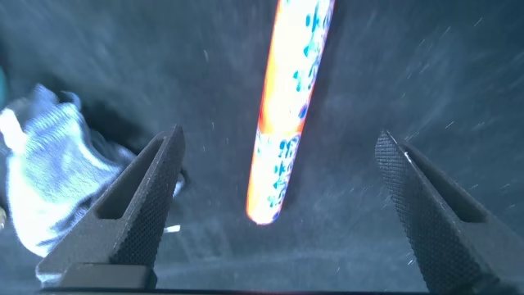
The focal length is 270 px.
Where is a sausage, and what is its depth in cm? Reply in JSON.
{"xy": [291, 106], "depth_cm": 14.8}
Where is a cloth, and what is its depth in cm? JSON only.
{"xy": [49, 188], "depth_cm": 17.6}
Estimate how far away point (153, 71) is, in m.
0.17
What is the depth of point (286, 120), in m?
0.15
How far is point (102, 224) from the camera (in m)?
0.08
